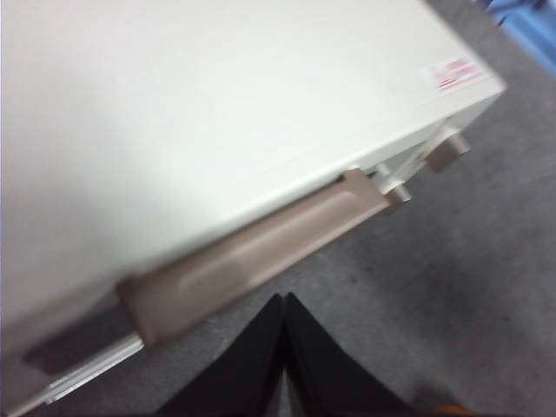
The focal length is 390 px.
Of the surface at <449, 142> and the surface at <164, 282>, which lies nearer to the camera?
The surface at <164, 282>.
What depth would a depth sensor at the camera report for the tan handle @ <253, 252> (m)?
0.171 m.
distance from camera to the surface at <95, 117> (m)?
0.162 m.
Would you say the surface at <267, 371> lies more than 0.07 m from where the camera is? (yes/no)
Yes.
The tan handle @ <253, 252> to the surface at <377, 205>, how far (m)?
0.073 m.
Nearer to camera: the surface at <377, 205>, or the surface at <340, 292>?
The surface at <377, 205>.
